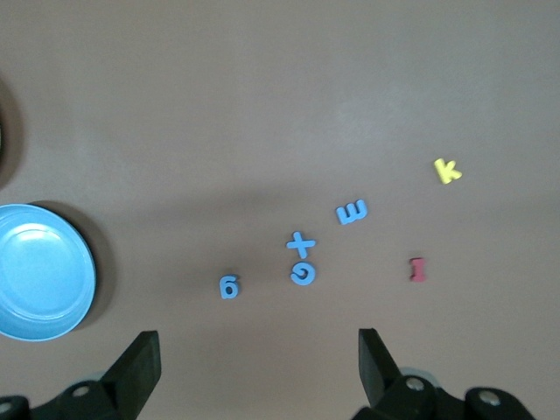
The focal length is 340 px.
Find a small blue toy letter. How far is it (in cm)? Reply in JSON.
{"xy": [348, 214], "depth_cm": 44.7}
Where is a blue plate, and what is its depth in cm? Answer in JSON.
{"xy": [47, 269], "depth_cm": 48.3}
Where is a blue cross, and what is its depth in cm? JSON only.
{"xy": [298, 244], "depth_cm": 45.3}
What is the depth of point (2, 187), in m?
0.47
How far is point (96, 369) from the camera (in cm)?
50.8
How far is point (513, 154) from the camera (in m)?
0.42
